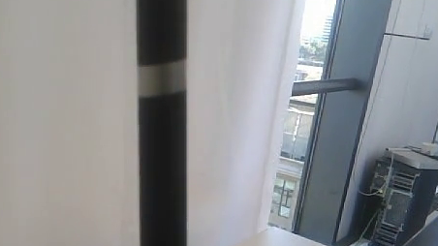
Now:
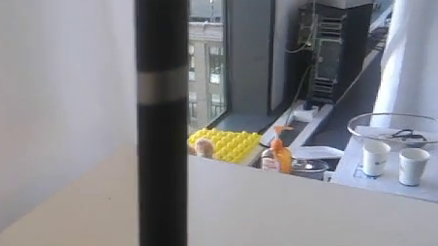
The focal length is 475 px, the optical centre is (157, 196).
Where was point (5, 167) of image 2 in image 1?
[194, 224]
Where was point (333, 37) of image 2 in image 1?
[404, 190]
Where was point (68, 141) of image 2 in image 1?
[231, 217]
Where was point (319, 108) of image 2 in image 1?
out of view
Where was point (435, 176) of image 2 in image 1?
out of view
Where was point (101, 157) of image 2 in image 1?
[245, 236]
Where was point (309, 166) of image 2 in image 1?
out of view
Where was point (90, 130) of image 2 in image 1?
[245, 213]
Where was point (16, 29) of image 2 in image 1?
[229, 134]
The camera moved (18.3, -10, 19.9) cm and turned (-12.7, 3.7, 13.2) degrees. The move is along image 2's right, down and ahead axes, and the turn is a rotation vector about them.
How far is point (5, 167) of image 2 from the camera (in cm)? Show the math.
In image 1: (194, 224)
Lens distortion: small
Corrected for the turn = (194, 224) rotated by (12.7, -3.7, -13.2) degrees = (157, 113)
Shift in x = 157 - 5 = 152 px
Pixels from centre = 157 - 157 = 0 px
Depth = (focal length × move right - pixels from centre × move ahead) / shift = (475 × 18.3 - 0 × 19.9) / 152 = (8692.5 - 0) / 152 = 8692.5 / 152 = 57.2 cm
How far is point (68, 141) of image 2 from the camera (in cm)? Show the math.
In image 1: (231, 217)
Lens distortion: small
Corrected for the turn = (231, 217) rotated by (12.7, -3.7, -13.2) degrees = (192, 98)
Shift in x = 192 - 68 = 124 px
Pixels from centre = 192 - 157 = 35 px
Depth = (focal length × move right - pixels from centre × move ahead) / shift = (475 × 18.3 - 35 × 19.9) / 124 = (8692.5 - 696.5) / 124 = 7996 / 124 = 64.5 cm
